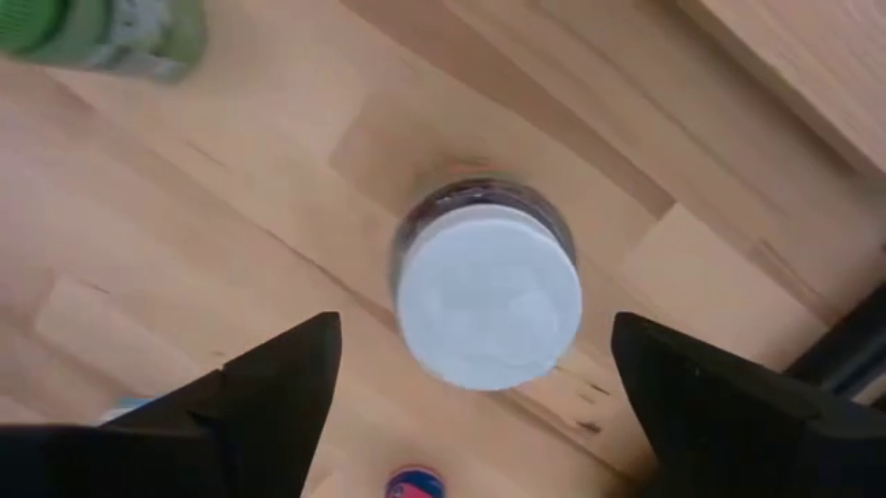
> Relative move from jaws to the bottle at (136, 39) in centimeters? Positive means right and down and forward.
[-12.7, -7.2, 9.1]
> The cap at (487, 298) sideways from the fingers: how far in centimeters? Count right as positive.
0.2
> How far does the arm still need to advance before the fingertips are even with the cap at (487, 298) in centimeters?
1.1
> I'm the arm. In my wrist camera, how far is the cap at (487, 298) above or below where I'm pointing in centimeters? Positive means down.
-0.3
